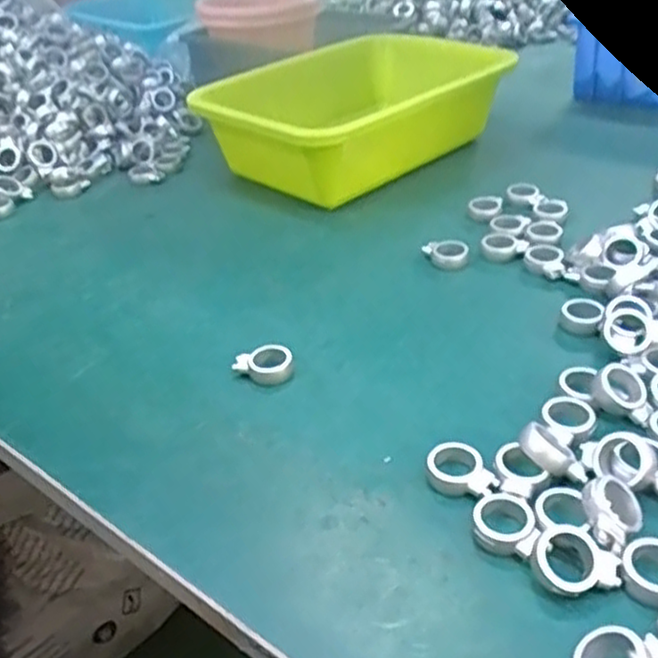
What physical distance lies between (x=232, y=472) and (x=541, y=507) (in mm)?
147

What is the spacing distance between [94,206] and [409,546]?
44.9 cm

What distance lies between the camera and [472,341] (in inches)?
16.65

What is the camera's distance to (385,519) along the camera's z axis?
0.317m

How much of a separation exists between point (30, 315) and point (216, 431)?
192 millimetres

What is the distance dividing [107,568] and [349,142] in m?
0.671

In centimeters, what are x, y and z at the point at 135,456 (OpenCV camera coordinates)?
(-10.0, 6.6, 36.3)

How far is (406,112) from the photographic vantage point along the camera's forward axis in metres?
0.569

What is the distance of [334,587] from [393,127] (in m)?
0.391

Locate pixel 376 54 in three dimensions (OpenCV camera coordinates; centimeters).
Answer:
(5.0, -28.6, 73.4)

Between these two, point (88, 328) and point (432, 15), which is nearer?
point (88, 328)

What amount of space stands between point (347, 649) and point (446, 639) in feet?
0.124

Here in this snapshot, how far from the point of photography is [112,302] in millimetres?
488

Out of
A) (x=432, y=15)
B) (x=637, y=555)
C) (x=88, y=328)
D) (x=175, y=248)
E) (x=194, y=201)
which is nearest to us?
(x=637, y=555)

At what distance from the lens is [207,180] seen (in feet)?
2.203

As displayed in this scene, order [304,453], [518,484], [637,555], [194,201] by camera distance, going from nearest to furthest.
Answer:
[637,555], [518,484], [304,453], [194,201]

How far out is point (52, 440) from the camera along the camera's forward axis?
374 mm

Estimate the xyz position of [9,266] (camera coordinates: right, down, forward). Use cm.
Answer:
(-24.3, -4.8, 53.5)

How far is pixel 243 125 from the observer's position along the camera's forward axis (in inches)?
22.26

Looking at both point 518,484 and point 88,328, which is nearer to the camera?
point 518,484

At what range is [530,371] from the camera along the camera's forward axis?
1.297 ft

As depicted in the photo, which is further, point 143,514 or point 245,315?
point 245,315

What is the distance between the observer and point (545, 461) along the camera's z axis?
12.59 inches
